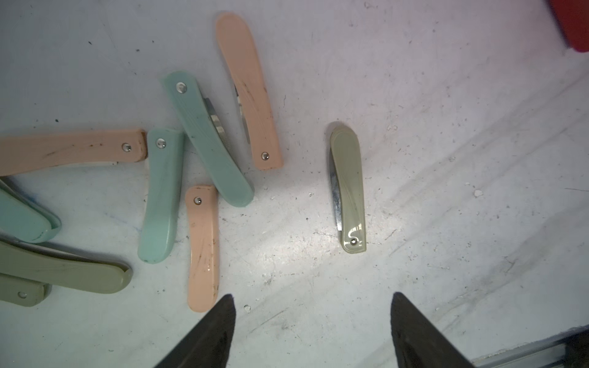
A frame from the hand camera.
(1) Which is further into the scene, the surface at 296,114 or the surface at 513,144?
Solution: surface at 513,144
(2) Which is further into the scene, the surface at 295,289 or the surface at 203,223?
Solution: surface at 295,289
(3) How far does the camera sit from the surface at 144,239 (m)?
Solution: 0.152
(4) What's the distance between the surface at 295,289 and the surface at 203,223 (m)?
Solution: 0.096
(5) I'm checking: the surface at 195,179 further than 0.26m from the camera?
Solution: No.
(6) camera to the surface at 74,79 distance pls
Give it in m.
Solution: 0.135
